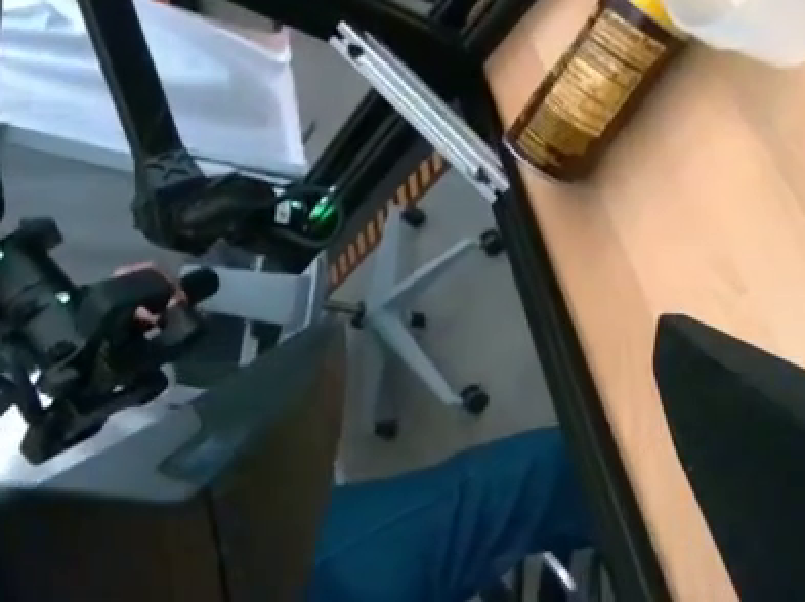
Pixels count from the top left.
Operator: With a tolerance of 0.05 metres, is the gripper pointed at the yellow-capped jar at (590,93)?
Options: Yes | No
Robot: No
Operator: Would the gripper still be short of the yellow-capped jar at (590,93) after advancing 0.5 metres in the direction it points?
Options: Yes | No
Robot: No
